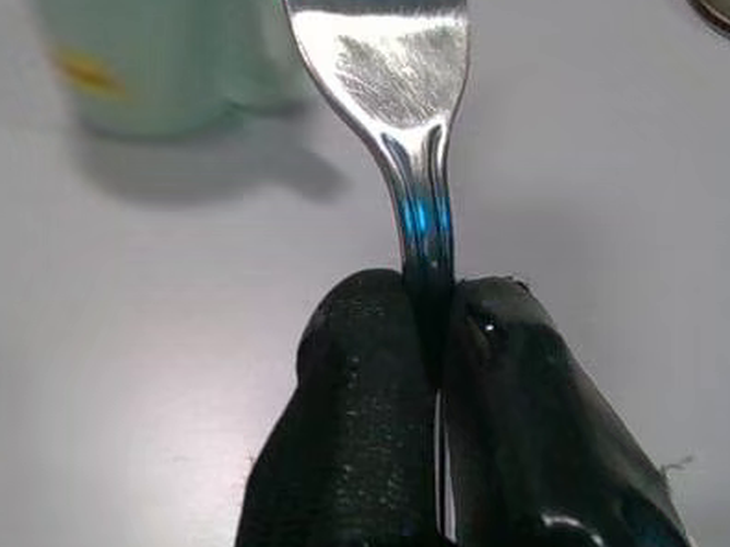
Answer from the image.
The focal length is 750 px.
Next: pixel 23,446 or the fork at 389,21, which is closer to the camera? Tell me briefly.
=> That's the fork at 389,21.
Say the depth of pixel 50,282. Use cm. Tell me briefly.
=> Roughly 23.5 centimetres.
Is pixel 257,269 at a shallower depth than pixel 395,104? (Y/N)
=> N
